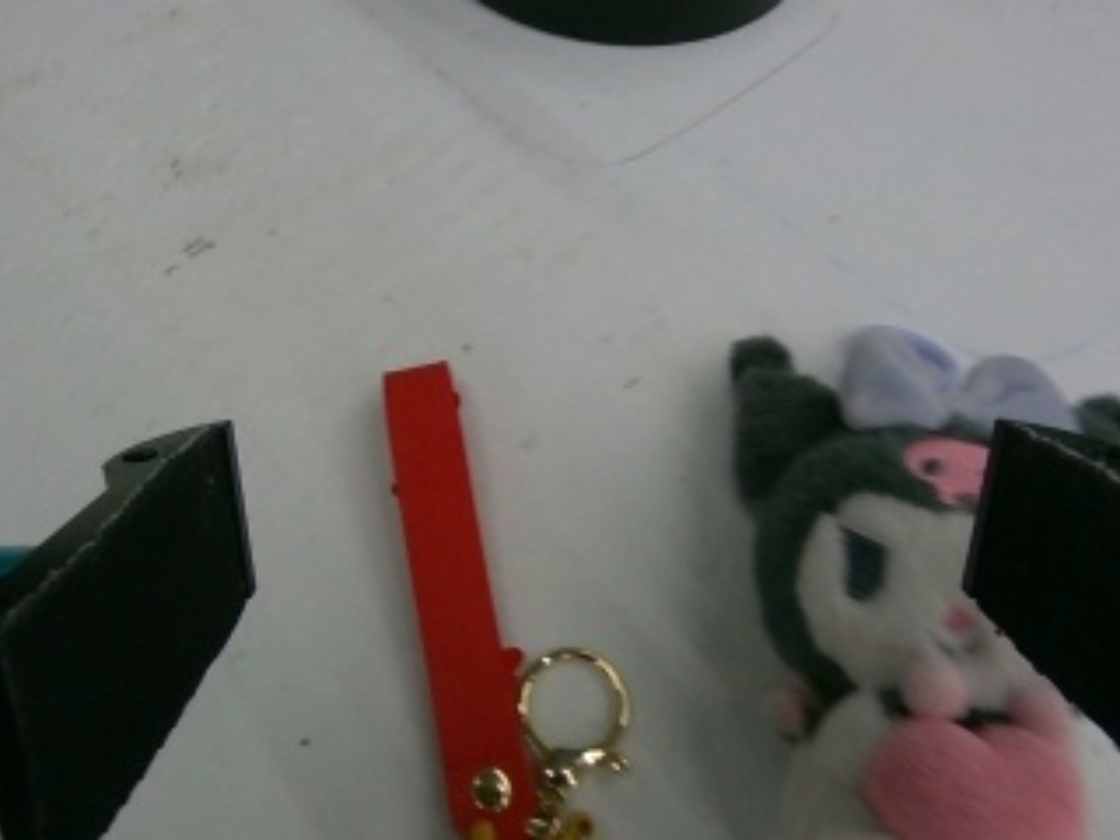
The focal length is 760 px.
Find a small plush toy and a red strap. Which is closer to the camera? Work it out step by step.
Small plush toy: pixel (925, 722), depth ≈ 11.8 cm
Red strap: pixel (470, 659), depth ≈ 15.7 cm
Compare the depths: 11.8 < 15.7
Closer to the camera: small plush toy
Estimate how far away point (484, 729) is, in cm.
15.2
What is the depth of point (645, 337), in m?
0.206
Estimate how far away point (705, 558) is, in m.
0.178
